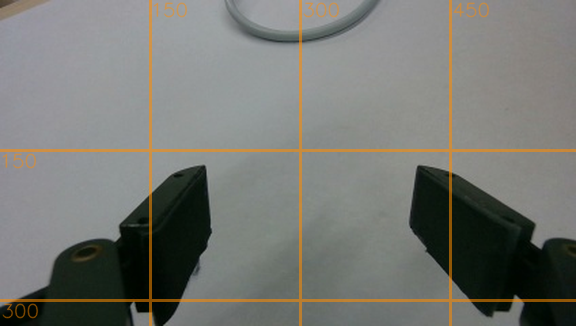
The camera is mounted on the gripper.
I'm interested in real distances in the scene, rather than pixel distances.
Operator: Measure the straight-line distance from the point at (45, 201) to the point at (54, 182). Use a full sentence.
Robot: The actual distance between the point at (45, 201) and the point at (54, 182) is close to 1.2 centimetres.
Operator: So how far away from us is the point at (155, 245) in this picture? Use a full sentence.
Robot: From the lens, the point at (155, 245) is about 6.3 centimetres away.
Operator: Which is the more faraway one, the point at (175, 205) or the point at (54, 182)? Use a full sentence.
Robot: Of the pair the point at (175, 205) and the point at (54, 182), the one farther out is the point at (54, 182).
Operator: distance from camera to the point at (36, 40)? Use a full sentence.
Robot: The range from the camera to the point at (36, 40) is 25.8 centimetres.
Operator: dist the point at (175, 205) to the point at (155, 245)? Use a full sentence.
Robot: The segment joining the point at (175, 205) and the point at (155, 245) has a length of 1.2 centimetres.
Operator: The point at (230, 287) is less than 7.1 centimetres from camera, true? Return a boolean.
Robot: false
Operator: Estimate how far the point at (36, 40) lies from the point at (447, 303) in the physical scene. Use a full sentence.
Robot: Measured in 3D, the distance from the point at (447, 303) to the point at (36, 40) is 35.8 centimetres.
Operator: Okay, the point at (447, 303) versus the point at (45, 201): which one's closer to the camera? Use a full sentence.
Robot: Looking at the point at (447, 303) and the point at (45, 201), the camera sits closer to the point at (447, 303).
